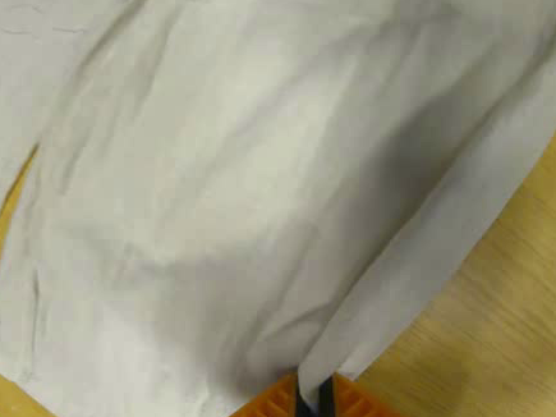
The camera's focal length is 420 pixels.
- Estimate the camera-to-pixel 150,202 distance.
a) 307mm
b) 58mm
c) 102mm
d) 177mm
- d
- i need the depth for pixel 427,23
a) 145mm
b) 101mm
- a
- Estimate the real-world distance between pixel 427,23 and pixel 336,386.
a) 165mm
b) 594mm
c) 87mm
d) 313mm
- a
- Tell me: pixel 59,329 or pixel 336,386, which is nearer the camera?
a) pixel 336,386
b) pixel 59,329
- a
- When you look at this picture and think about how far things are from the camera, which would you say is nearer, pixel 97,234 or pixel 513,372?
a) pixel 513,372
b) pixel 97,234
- a
